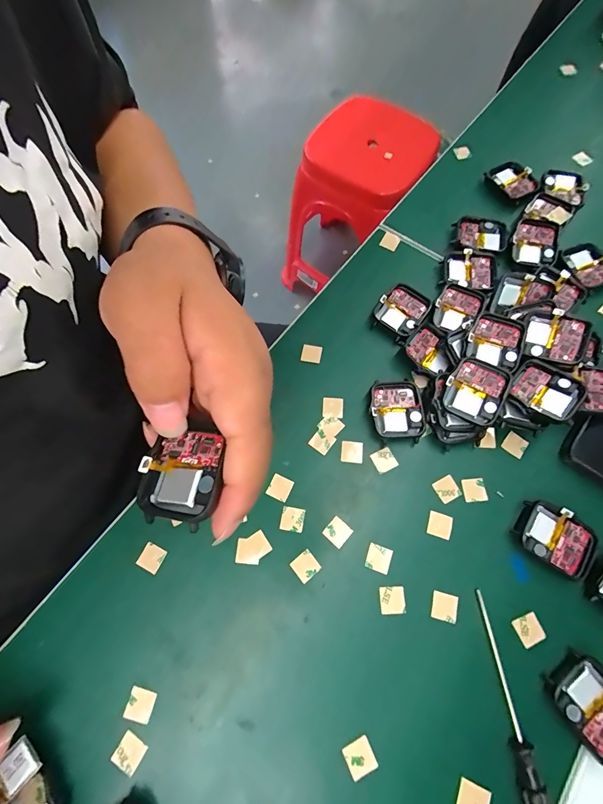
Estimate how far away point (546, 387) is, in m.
0.236
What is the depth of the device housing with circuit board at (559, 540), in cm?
22.8
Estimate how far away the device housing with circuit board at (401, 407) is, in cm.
26.0
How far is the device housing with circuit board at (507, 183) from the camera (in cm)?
33.6
